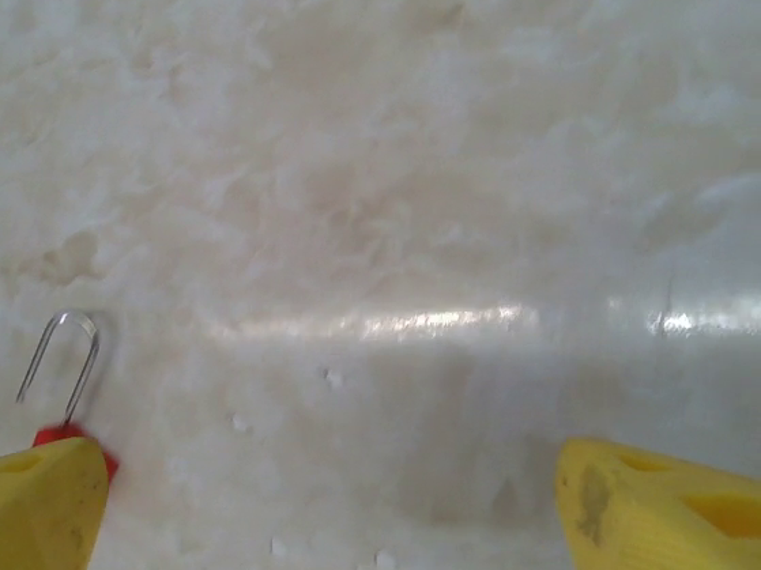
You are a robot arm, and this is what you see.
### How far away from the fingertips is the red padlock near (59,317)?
23.9 cm

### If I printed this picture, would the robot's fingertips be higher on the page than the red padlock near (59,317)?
no

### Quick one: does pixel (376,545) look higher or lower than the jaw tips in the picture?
lower

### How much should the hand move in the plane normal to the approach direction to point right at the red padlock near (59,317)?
left 14.3 cm, then down 7.8 cm

